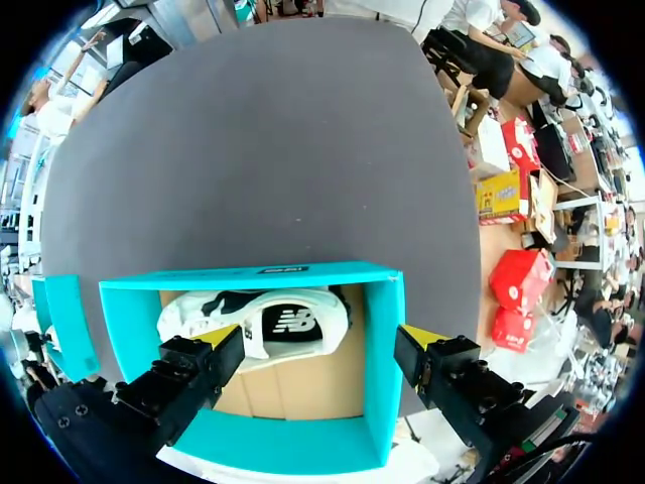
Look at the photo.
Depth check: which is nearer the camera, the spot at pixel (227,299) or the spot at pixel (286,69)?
spot at pixel (227,299)

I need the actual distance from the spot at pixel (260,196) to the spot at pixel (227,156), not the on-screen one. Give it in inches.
3.8

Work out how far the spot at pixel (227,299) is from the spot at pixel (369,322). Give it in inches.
7.7

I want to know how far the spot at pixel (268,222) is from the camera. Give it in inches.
12.2

